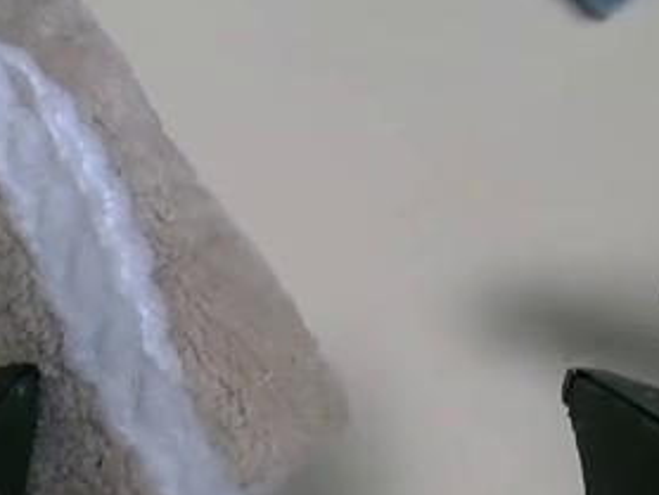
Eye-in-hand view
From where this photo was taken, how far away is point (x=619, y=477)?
10.5 centimeters.
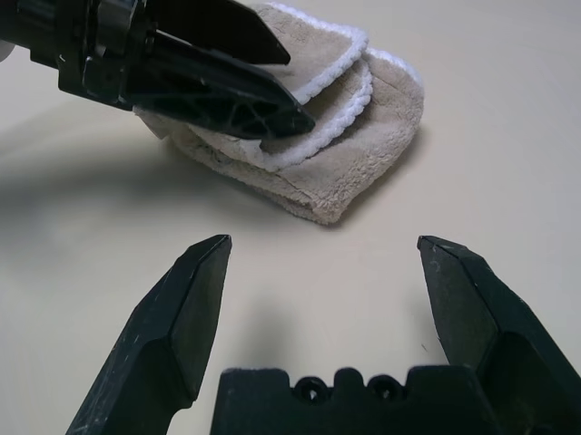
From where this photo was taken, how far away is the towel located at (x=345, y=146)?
18.8 centimeters.
